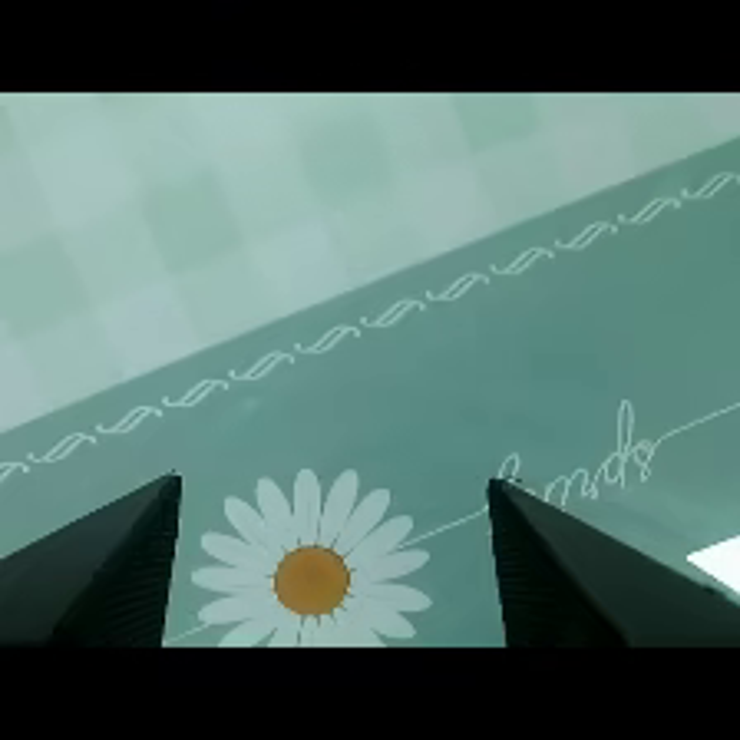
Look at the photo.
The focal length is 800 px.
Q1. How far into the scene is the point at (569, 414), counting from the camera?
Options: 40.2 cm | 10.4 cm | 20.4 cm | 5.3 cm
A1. 40.2 cm

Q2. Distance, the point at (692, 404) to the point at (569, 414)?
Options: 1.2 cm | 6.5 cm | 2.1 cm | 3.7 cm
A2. 6.5 cm

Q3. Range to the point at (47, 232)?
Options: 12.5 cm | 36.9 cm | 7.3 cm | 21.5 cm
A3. 36.9 cm

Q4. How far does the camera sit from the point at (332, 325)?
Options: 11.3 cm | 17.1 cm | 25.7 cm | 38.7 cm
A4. 38.7 cm

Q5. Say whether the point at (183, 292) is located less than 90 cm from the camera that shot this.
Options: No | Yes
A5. Yes

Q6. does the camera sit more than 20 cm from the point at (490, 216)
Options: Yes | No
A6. Yes

